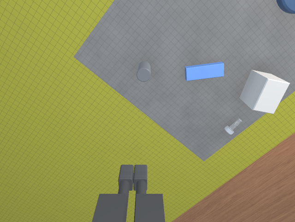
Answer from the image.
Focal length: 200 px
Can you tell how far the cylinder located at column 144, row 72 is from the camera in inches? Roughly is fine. About 15 in.
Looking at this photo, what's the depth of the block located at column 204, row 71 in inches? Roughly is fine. About 17 in.
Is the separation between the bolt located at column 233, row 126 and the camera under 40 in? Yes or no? Yes.
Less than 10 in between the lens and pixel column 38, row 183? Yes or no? No.
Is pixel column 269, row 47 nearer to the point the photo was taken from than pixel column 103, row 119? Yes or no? Yes.
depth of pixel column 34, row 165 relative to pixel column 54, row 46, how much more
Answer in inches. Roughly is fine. About 6 in.
